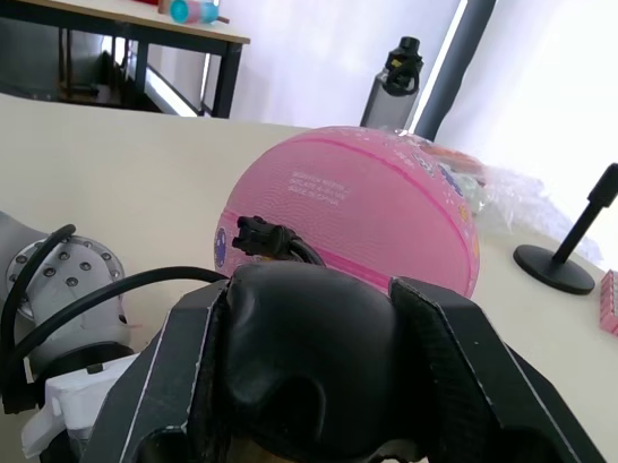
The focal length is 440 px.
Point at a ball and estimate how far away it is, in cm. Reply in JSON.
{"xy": [361, 213], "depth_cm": 23.7}
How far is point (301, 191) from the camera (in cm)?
24.6
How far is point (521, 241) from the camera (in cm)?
64.5
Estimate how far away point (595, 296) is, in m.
0.56
